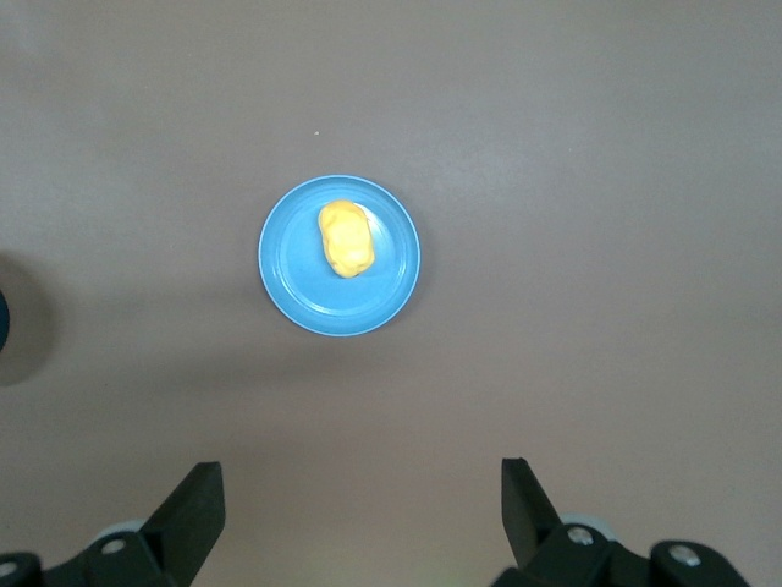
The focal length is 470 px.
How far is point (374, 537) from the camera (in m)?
0.667
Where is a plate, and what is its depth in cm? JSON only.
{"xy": [330, 305], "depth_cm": 60.3}
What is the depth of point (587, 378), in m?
0.636
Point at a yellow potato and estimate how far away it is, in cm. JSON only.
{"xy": [343, 223], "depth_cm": 55.0}
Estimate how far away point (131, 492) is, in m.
0.644
